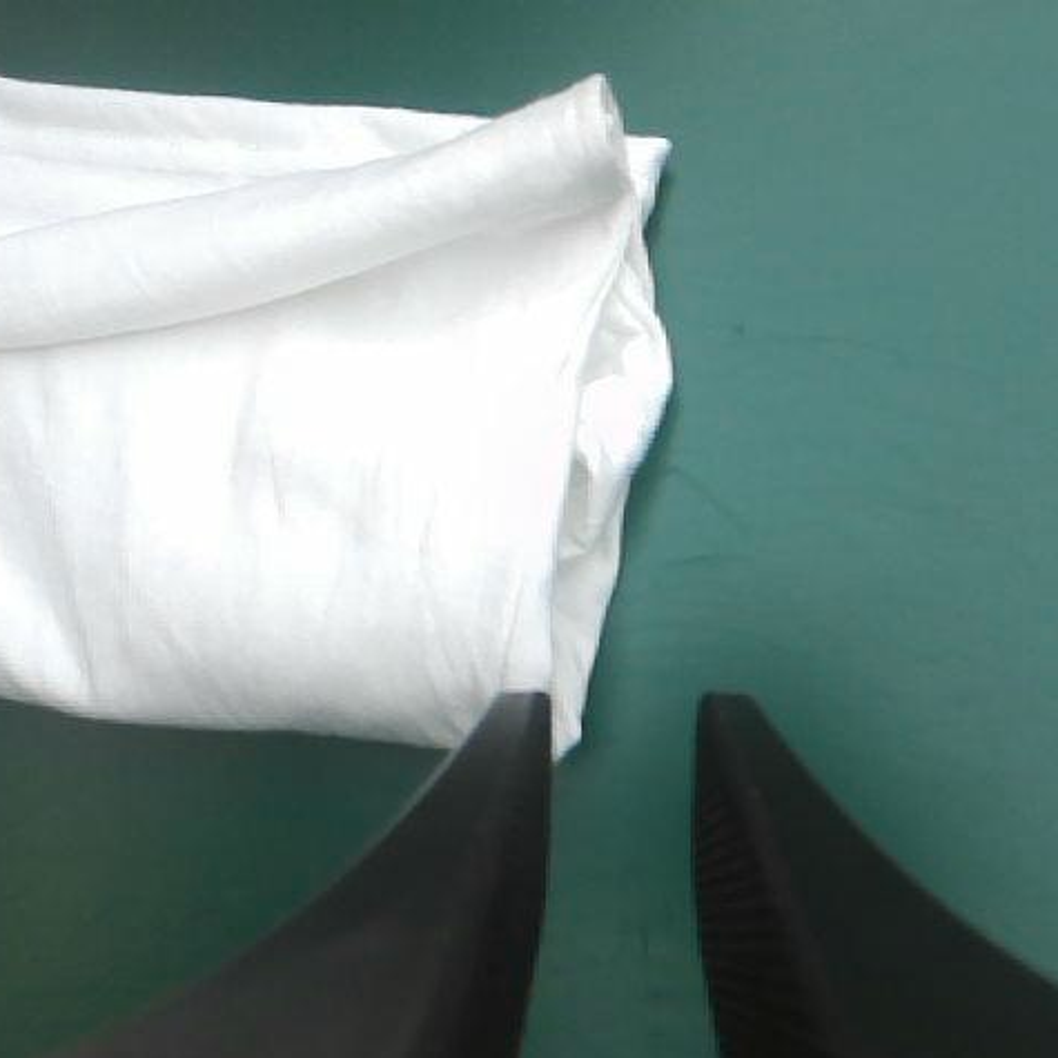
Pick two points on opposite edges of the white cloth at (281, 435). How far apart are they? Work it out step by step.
Real size: about 15.5 cm
Opposite edges: (278, 727), (286, 106)
Size in the image = sqrt((286 - 278)^2 + (727 - 106)^2) = 621 px
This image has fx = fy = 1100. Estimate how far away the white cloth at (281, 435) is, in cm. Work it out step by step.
Distance from the camera = focal length * real size / size in the image = 1100 * 15.5 / 621 = 27.5 cm
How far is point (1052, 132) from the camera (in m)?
0.262
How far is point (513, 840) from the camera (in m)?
0.091
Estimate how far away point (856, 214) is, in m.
0.264
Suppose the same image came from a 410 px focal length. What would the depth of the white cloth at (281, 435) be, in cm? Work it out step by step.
Distance from the camera = focal length * real size / size in the image = 410 * 15.5 / 621 = 10.2 cm
